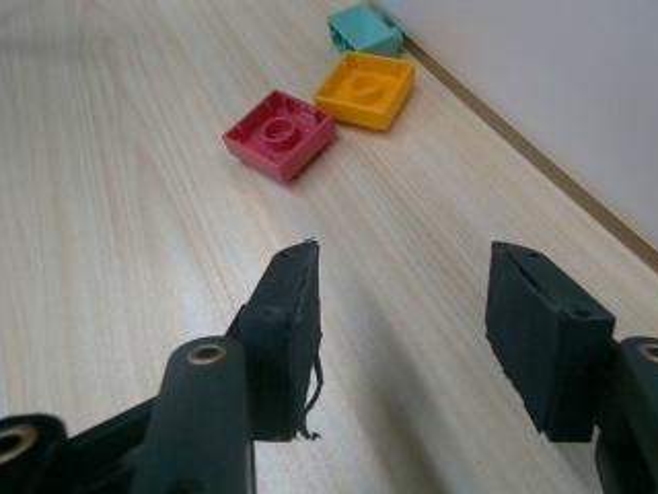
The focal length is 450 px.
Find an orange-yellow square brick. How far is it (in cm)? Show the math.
Position in the image: (364, 89)
Opposite edges: (326, 79), (406, 98)
Size in pixels = sqrt((406 - 326)^2 + (98 - 79)^2) = 82 px
Physical size: about 3.4 cm
Distance = focal length * physical size / size in pixels = 450 * 3.4 / 82 = 18.7 cm
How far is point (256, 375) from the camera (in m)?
0.07
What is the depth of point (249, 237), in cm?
16.3
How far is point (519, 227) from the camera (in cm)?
15.2
